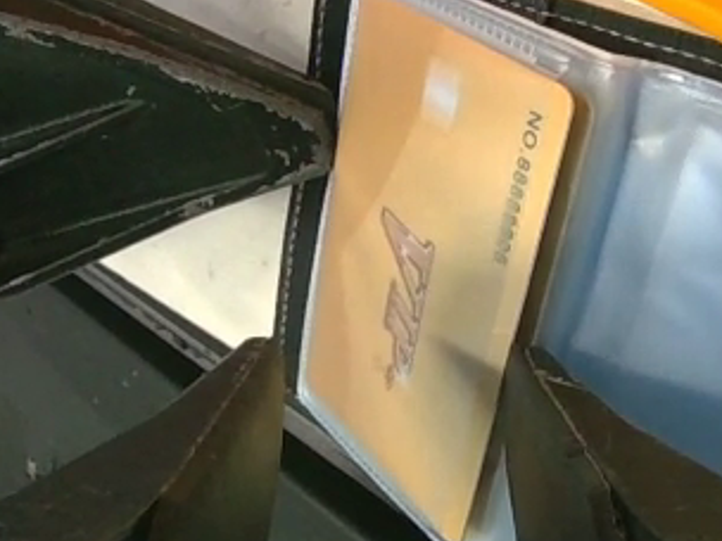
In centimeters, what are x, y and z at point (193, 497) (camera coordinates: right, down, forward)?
(-1.5, 2.1, 8.7)

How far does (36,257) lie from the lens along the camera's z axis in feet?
0.610

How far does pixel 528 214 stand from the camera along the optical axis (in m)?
0.140

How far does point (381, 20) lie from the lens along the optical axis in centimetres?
16.2

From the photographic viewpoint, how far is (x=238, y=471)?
10.9cm

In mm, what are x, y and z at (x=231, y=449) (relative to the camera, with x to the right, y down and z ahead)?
(-14, 20, 105)

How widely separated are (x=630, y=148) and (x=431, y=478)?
0.073m

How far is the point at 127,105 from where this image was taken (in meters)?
0.172

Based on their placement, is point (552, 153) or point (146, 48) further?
point (146, 48)

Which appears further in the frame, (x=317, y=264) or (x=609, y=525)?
(x=317, y=264)

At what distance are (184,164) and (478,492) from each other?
8.2 cm

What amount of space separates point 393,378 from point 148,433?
7.9cm

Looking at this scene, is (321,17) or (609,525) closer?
(609,525)

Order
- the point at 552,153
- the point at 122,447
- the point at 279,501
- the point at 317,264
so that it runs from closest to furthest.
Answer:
1. the point at 122,447
2. the point at 552,153
3. the point at 317,264
4. the point at 279,501

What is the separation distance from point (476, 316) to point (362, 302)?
0.108 ft

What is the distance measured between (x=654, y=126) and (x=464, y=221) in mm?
37

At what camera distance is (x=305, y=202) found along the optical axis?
19.5cm

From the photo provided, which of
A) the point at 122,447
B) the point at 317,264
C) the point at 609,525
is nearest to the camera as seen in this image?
the point at 609,525

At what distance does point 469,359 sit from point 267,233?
0.076 m

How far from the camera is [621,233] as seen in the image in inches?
5.29

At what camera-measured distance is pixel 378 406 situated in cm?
18.2

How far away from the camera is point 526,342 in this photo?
0.149 m

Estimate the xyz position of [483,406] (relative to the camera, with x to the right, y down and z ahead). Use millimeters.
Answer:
(20, 23, 156)
